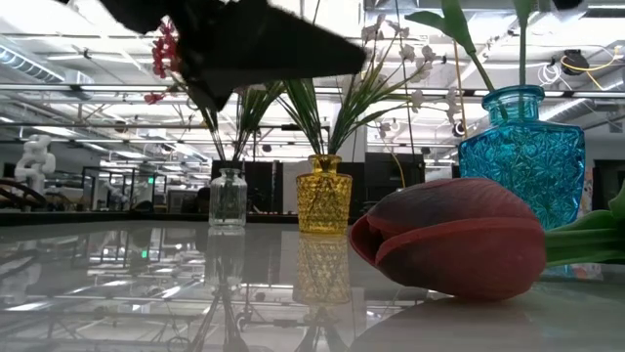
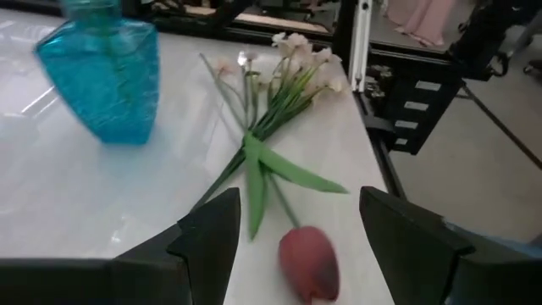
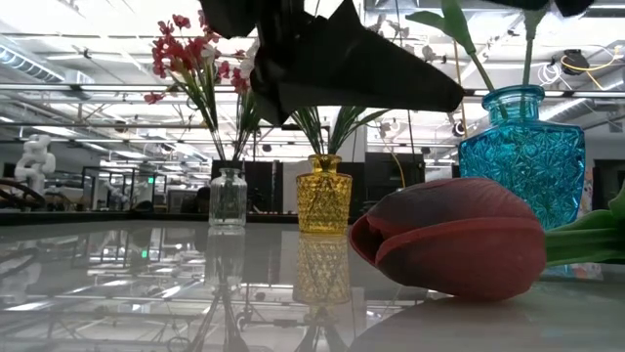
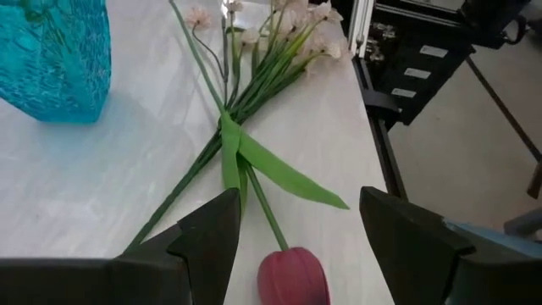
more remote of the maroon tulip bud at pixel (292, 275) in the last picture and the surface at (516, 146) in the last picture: The surface at (516, 146) in the last picture.
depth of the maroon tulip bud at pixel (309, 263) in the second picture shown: 15.8 cm.
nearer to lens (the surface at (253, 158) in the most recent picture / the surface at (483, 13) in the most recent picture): The surface at (253, 158) in the most recent picture.
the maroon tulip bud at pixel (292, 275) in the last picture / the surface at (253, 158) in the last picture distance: 7.6 cm.
